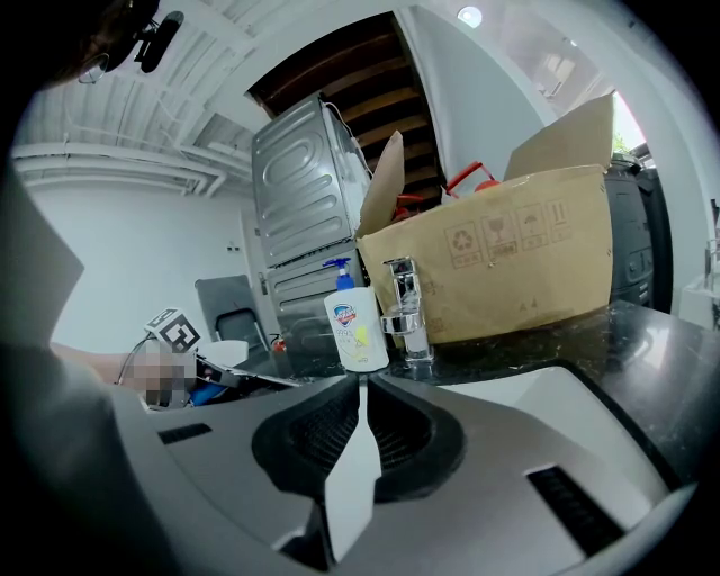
Question: Could you estimate how far the surface at 248,183 is from the camera? In m, please. Answer in JSON.
Answer: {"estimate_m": 2.10}

Question: Let me check the distance from the surface at 504,271 to the surface at 248,183. In m, please. Answer in JSON.
Answer: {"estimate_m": 3.18}

Question: Which sits closer to the camera, the surface at 504,271 or the surface at 413,160, in this frame? Answer in JSON.
Answer: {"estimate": "surface at 504,271"}

Question: Can you tell how far the surface at 246,324 is from the camera? In m, please. Answer in JSON.
Answer: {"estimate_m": 1.82}

Question: Where along the depth axis is the surface at 429,280, counting from the camera? In m, please. Answer in JSON.
Answer: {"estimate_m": 0.30}

